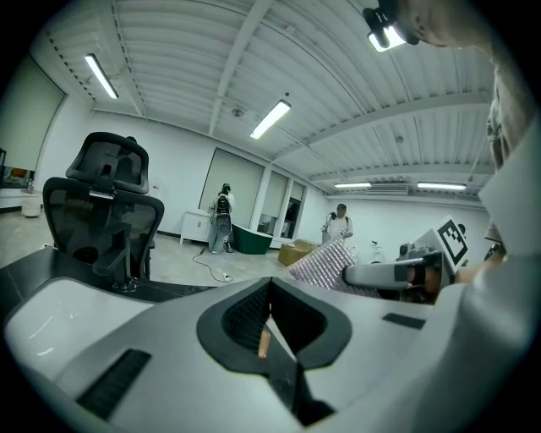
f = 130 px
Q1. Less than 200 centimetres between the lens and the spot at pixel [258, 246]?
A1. no

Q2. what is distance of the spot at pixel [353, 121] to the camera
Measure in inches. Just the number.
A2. 62.9

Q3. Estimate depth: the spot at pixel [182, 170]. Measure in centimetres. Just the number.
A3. 274.5

